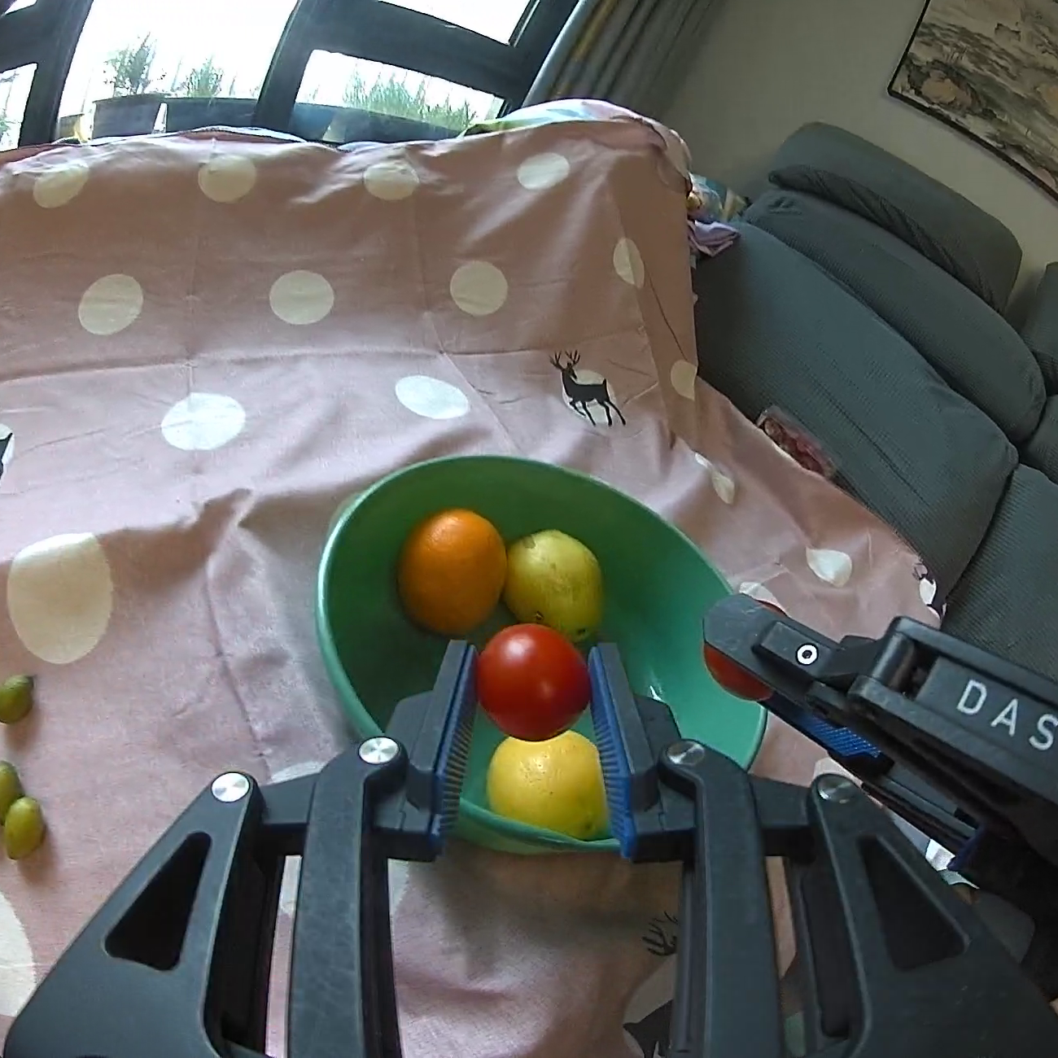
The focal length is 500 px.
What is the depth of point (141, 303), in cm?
30.5
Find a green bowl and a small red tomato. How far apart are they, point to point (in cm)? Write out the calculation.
Green bowl: pixel (662, 585), depth ≈ 28.0 cm
Small red tomato: pixel (531, 677), depth ≈ 10.8 cm
Difference in the image plane ≈ 7.2 cm
Depth difference = 28.0 − 10.8 = 17.2 cm
Straight-line distance = √(difference in the image plane² + depth difference²) = √(7.2² + 17.2²) = 18.6 cm
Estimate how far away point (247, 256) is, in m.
0.377
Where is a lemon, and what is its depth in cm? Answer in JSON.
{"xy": [548, 784], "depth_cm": 16.8}
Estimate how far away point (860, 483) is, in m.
0.559
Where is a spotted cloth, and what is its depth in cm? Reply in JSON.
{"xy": [155, 351], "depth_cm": 30.9}
